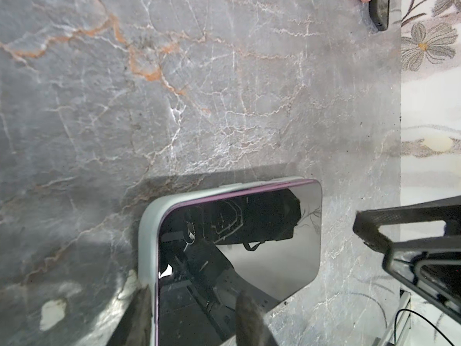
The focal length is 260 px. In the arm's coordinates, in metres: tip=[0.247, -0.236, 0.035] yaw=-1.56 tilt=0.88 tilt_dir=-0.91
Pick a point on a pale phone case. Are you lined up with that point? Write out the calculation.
Pale phone case: pixel (146, 246)
Spot straight below the gripper: (163, 287)
Gap right in the image ≈ -0.006 m
Gap up in the image ≈ 0.016 m
Image right, in the arm's axes = (cos(yaw), sin(yaw)) = (cos(-1.56), sin(-1.56)) = (0.011, -1.000)
Image up, in the arm's axes = (-sin(yaw), cos(yaw)) = (1.000, 0.011)
Move = gap right × image right + gap up × image up = -0.006 × (0.011, -1.000) + 0.016 × (1.000, 0.011) = (0.016, 0.006) m
New position = tip + move = (0.247, -0.236) + (0.016, 0.006) = (0.263, -0.230) m
Length of the move = √(0.016² + 0.006²) = 0.017 m
Lined up (within 0.02 m)? 0.017 < 0.02, so yes
